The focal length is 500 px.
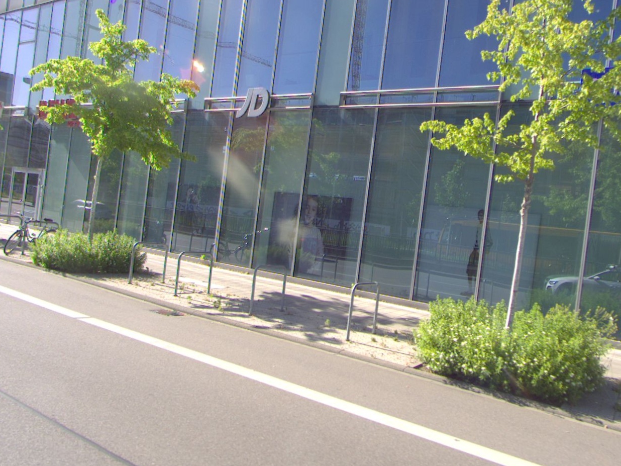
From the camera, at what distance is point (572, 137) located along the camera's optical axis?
613 centimetres

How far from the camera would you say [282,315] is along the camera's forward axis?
29.7ft

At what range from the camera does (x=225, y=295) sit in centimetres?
1075

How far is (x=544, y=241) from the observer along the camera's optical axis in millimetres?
9725

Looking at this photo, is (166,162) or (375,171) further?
(166,162)

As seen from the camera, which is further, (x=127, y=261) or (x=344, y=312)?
(x=127, y=261)

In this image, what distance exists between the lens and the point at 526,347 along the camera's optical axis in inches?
224

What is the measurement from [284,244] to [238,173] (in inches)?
96.4

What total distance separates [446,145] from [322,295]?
6.15 m

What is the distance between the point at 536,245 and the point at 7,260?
12.2 meters

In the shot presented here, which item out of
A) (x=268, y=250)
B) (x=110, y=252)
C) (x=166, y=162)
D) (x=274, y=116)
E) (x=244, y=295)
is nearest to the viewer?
(x=244, y=295)

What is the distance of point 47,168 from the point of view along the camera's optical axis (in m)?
21.0

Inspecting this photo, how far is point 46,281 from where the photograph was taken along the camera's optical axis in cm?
1005

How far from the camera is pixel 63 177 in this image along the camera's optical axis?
20318mm

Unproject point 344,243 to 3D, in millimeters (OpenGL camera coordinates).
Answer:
(2548, -738, -35883)

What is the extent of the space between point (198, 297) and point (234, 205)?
5242 millimetres

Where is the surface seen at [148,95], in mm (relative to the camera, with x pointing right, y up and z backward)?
(-3993, 3277, -12716)

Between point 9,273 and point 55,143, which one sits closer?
point 9,273

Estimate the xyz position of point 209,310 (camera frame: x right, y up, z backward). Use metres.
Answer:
(-1.78, -1.33, -9.01)

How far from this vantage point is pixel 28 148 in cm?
2168

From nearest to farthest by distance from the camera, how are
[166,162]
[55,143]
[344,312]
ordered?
[344,312], [166,162], [55,143]

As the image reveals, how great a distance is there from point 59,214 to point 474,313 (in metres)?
18.2

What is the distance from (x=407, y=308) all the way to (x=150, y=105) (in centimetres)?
732
